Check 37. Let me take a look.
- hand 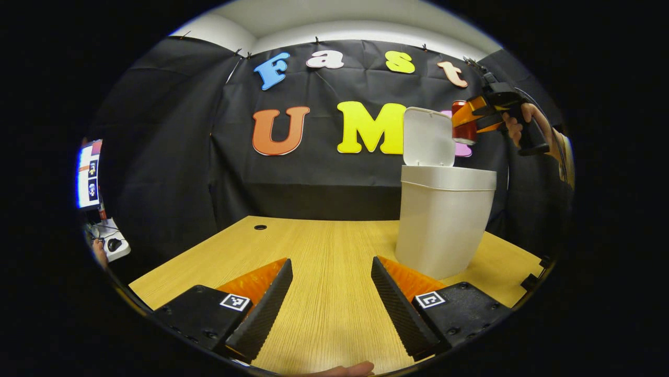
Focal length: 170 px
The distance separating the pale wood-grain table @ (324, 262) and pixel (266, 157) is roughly 23.1 in.
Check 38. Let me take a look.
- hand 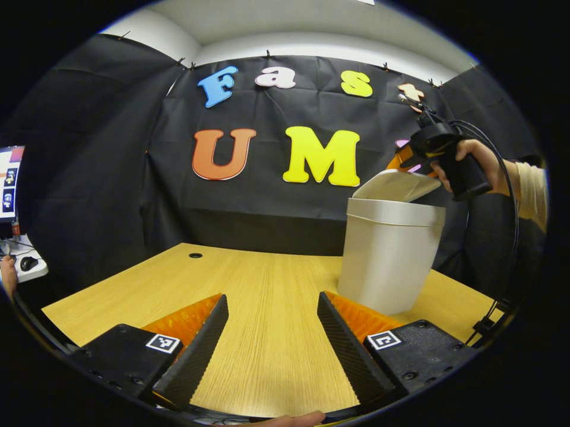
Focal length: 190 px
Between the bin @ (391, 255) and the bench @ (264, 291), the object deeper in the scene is the bench.
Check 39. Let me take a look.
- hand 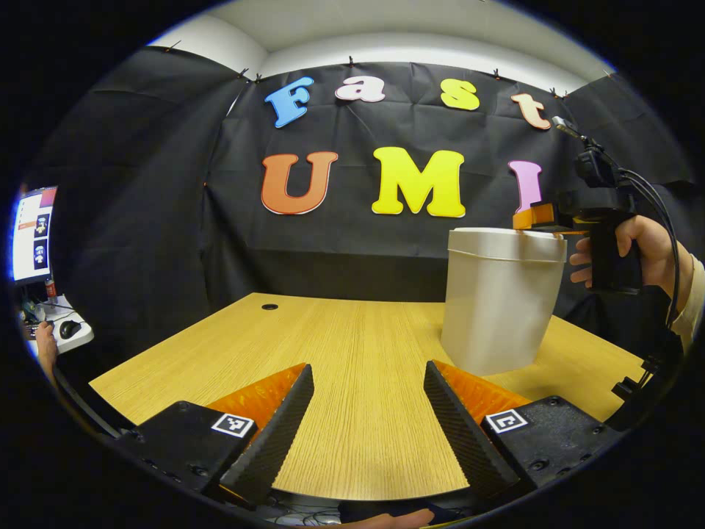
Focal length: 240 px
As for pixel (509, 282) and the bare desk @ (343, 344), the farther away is the bare desk @ (343, 344).
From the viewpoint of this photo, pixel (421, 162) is 29.3 in away.
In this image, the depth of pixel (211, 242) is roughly 31.7 in.
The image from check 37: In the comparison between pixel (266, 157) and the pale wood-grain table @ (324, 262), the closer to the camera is the pale wood-grain table @ (324, 262).
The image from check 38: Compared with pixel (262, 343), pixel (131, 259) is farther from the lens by 16.8 in.
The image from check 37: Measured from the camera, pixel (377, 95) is 26.7 in away.
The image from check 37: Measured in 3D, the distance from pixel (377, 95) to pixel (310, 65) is 17.1 in.
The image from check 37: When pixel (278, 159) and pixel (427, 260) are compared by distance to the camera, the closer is pixel (427, 260).
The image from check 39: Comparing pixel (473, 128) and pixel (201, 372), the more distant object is pixel (473, 128).
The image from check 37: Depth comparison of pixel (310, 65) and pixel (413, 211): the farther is pixel (310, 65).
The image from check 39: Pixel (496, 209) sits 27.8 in from the camera.
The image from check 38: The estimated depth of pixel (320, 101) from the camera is 30.3 in.
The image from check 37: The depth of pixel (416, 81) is 25.7 in.
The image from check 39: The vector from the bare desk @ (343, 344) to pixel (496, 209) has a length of 28.4 in.
